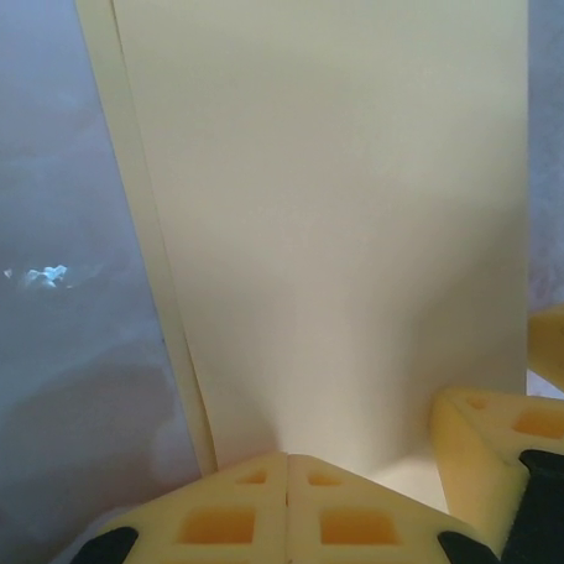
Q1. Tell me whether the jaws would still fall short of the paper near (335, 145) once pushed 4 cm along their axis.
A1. no

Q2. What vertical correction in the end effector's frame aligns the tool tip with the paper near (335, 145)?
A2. up by 5.8 cm

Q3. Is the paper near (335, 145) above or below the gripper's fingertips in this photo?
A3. above

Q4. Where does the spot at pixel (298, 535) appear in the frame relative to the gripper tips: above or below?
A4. below

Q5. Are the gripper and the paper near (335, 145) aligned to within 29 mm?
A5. no

